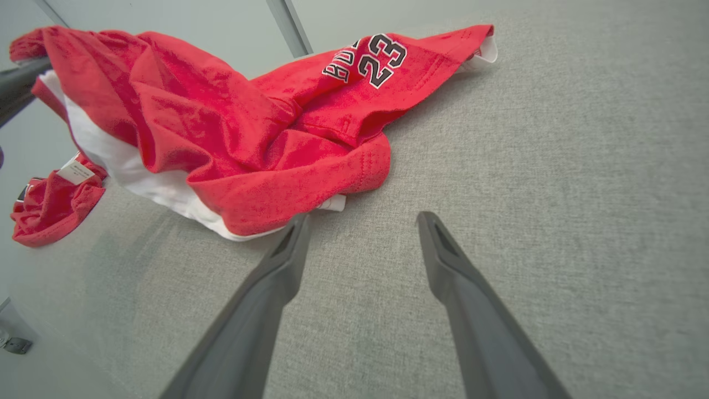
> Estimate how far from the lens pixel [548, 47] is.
Around 193 millimeters.
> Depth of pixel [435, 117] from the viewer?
Around 182 millimeters.
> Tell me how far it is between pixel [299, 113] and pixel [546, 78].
Around 166 millimeters.
